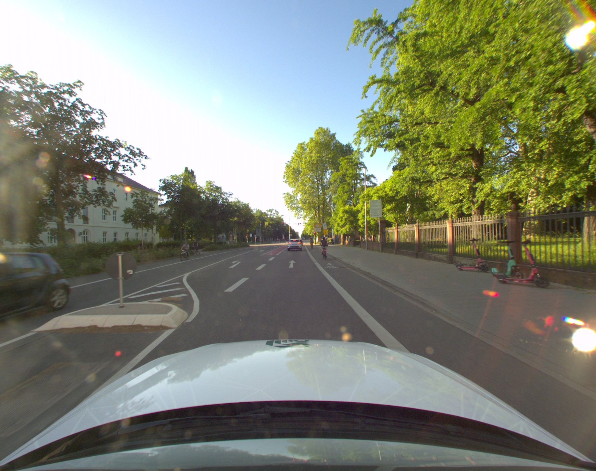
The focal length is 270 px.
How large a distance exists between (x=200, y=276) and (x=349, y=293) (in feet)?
21.5

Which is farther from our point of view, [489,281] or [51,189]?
[51,189]

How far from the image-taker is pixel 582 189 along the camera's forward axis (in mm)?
11983

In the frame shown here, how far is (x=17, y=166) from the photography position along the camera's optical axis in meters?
10.9

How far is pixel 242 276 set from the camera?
11.2 m

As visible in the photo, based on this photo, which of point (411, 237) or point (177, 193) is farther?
point (177, 193)

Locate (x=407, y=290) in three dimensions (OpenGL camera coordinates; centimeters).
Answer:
(308, -153, -770)

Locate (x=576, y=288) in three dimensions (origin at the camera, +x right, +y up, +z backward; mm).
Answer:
(6674, -1253, -6762)

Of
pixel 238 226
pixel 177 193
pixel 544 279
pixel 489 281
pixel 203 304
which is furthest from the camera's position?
pixel 238 226

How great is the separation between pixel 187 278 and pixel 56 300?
4749 mm

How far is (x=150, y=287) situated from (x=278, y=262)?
10.2 meters

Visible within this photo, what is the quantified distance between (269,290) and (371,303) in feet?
10.2

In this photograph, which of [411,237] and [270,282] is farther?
[411,237]

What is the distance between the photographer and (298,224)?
70.0 meters

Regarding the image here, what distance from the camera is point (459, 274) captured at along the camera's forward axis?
379 inches

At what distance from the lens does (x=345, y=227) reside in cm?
4166

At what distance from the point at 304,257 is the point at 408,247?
800 centimetres

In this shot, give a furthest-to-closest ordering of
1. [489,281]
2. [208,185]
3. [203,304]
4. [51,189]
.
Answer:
[208,185], [51,189], [489,281], [203,304]

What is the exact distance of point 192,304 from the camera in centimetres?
627

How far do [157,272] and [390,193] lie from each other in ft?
63.2

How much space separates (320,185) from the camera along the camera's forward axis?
64.0 meters

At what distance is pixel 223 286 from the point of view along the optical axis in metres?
8.66

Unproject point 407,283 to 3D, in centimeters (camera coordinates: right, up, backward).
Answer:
(349, -150, -869)
